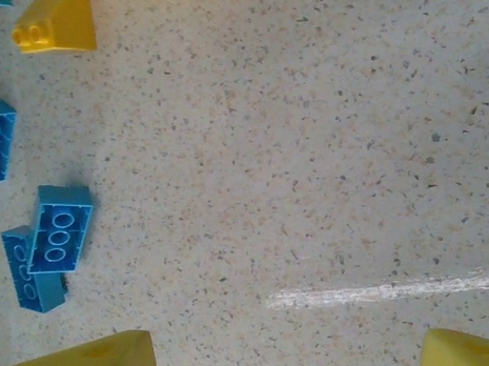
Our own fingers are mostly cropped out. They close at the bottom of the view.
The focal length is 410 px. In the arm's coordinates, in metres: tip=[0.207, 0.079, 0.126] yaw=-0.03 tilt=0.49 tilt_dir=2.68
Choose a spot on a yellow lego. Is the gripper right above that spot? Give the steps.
Yellow lego: pixel (58, 23)
Where the gripper would land: (393, 211)
Offset right in the picture ~ -0.183 m
Offset up in the picture ~ 0.094 m
Picture right, in the arm's axes = (cos(yaw), sin(yaw)) = (cos(-0.03), sin(-0.03)) = (1.000, -0.030)
Picture up, in the arm's axes = (-sin(yaw), cos(yaw)) = (0.030, 1.000)
Move = offset right * picture right + offset up * picture up = -0.183 * (1.000, -0.030) + 0.094 * (0.030, 1.000) = (-0.180, 0.099) m
Target = tip + move = (0.207, 0.079) + (-0.180, 0.099) = (0.027, 0.178) m
Distance to move = sqrt((-0.180)**2 + 0.099**2) = 0.205 m
Lined up (within 0.02 m)? 0.205 >= 0.02, so no
